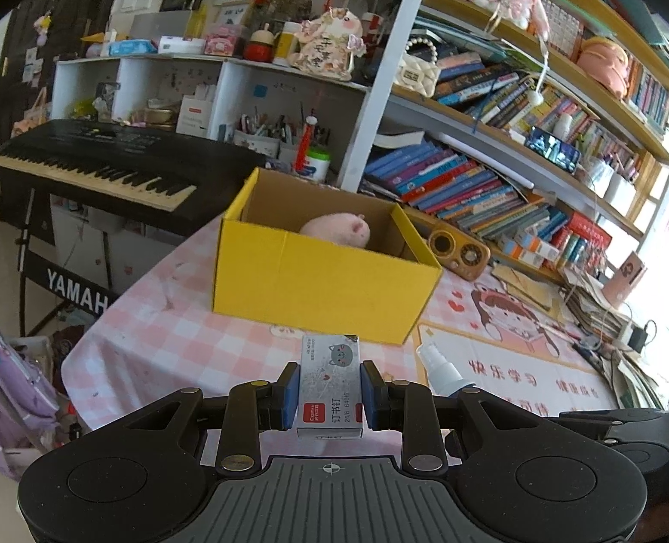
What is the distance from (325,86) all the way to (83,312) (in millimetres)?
1137

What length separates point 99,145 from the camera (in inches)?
24.82

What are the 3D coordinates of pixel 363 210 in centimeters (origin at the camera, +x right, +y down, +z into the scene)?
(4.8, -10.0, 51.5)

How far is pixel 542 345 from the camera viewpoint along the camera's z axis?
0.521 m

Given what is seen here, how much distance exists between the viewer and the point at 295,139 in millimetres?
890

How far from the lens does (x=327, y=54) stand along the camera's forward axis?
0.605m

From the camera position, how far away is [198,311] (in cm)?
34.0

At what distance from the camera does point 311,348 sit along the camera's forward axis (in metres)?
0.144

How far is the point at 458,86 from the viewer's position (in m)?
0.660

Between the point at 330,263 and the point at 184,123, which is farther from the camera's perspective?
the point at 184,123

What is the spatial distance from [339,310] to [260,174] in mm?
257

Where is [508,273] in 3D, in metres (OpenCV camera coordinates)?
(0.459, 0.001, 0.759)

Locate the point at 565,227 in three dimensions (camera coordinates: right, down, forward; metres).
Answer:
(0.724, -0.150, 0.816)

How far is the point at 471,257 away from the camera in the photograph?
0.625 meters

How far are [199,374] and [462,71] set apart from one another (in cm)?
83.6

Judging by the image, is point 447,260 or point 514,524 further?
point 447,260

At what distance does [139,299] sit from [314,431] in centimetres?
30.1

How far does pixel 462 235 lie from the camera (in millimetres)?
629

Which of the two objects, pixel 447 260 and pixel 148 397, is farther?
pixel 447 260

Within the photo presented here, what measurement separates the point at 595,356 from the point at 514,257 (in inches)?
14.36

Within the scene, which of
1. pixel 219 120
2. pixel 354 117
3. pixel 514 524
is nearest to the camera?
pixel 514 524

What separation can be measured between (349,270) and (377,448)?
17.9 centimetres

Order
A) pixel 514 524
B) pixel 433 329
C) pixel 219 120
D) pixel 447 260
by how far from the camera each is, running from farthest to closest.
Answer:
pixel 219 120
pixel 447 260
pixel 433 329
pixel 514 524
